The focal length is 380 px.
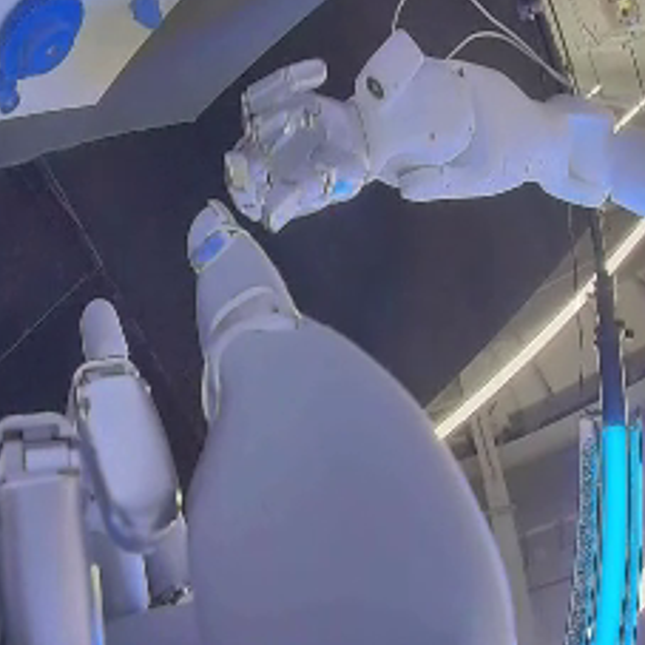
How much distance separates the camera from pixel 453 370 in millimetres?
1412

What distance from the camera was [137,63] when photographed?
0.337m

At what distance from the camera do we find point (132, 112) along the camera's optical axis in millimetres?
435

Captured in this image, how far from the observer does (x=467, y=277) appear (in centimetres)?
134.9

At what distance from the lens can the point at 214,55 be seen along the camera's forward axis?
0.491 meters

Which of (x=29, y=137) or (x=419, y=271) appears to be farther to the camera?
(x=419, y=271)

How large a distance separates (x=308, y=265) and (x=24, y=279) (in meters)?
0.770

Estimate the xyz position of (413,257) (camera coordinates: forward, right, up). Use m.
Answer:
(1.259, 0.299, 0.170)

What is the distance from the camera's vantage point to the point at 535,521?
8.116 feet

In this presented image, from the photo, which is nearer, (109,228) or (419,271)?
(109,228)

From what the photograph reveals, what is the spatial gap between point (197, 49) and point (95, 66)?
0.188 meters

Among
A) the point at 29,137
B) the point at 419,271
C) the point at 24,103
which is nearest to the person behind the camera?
the point at 24,103

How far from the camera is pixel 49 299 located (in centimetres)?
69.2

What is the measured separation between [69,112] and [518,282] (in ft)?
4.973

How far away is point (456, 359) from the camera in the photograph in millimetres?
1413

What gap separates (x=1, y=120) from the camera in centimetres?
21.3

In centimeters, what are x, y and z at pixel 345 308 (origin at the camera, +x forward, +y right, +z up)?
(122.1, 7.2, 3.6)

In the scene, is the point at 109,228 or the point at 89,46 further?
the point at 109,228

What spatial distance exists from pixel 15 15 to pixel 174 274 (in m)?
0.818

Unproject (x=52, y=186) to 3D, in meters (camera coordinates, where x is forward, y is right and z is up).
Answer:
(0.757, -0.636, 0.291)

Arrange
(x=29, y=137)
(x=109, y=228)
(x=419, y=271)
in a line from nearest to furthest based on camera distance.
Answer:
(x=29, y=137)
(x=109, y=228)
(x=419, y=271)

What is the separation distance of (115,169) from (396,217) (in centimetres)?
82.1

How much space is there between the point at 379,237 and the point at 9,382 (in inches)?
41.28
